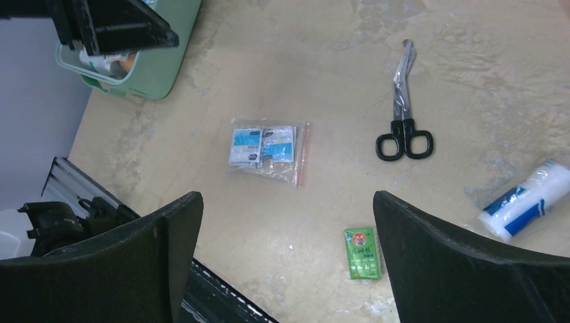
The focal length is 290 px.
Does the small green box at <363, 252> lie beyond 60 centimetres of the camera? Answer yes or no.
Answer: no
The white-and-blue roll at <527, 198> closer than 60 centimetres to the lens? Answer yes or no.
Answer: yes
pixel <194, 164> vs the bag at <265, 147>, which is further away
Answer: pixel <194, 164>
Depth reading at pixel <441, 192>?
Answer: 31.7 centimetres
